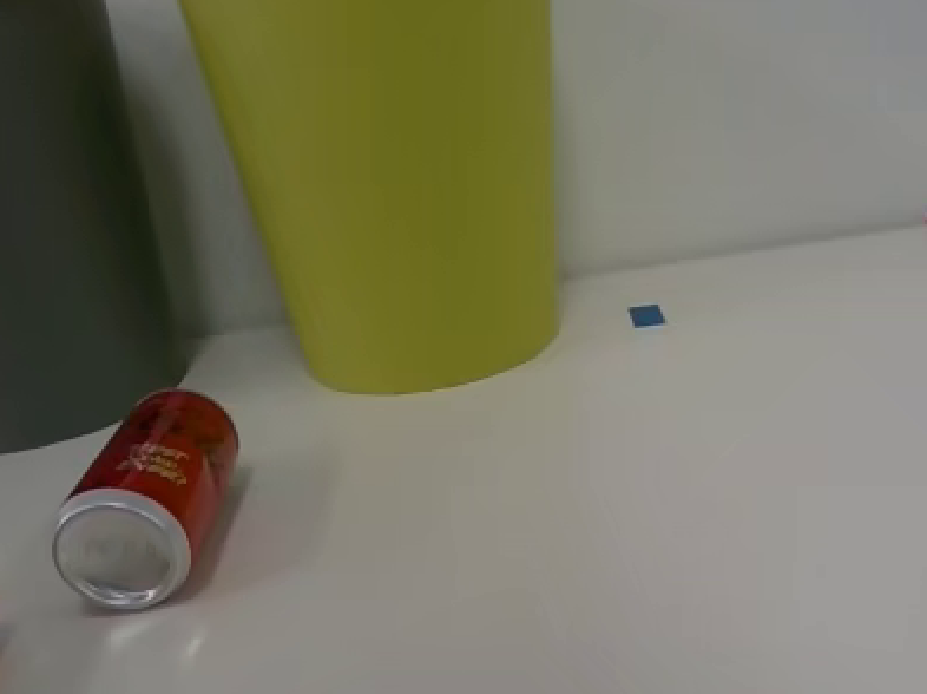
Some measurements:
Q: Which way should the gray bin at pixel (41, 279) slide to get closer to the centre of the photo, left or right?
A: right
Q: Which way does the gray bin at pixel (41, 279) travel if it's shoved inward, toward the photo's middle, right or left?
A: right
Q: Drag the red can at pixel (145, 511) horizontally toward the nearest side edge of the frame. Which of its sides is at the front, left or right?
A: left
